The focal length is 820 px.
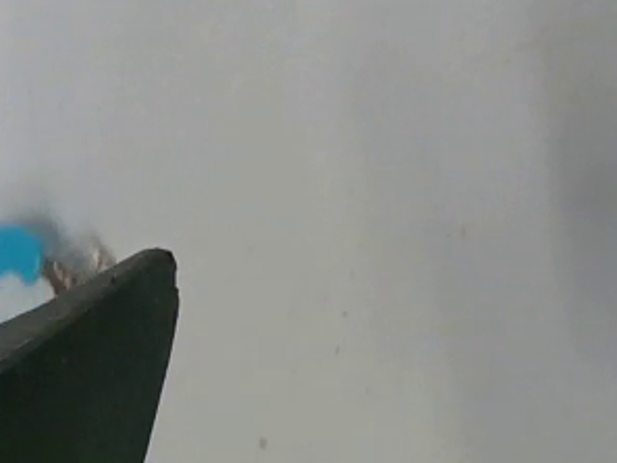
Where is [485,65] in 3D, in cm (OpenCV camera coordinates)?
(7.2, -6.7, 32.1)

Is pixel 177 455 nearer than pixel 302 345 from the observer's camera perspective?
No

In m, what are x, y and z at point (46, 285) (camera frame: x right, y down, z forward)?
(-0.139, 0.028, 0.460)

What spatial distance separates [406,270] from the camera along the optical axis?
33.8 cm

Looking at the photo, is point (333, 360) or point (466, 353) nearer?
point (466, 353)

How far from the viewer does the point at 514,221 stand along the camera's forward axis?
311 mm

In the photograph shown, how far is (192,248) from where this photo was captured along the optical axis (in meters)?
0.406

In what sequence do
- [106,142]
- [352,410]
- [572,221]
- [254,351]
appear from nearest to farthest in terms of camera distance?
[572,221], [352,410], [254,351], [106,142]

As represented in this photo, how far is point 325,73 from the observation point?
367mm

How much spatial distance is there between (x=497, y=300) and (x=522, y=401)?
0.039m

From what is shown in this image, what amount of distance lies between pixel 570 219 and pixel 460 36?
0.296 feet

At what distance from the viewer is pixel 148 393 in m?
0.141

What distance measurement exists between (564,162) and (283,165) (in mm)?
133

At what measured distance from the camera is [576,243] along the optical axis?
0.972 ft

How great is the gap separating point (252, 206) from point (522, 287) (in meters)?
0.137

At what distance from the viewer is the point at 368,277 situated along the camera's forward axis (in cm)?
34.8

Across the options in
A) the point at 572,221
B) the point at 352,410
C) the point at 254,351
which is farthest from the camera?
the point at 254,351

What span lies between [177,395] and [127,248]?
0.262 ft

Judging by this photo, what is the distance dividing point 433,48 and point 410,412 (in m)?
0.151

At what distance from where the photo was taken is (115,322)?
4.94 inches

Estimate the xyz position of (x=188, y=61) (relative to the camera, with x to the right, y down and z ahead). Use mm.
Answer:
(-60, -86, 415)

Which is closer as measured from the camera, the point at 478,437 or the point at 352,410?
the point at 478,437

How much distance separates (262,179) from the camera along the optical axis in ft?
1.259
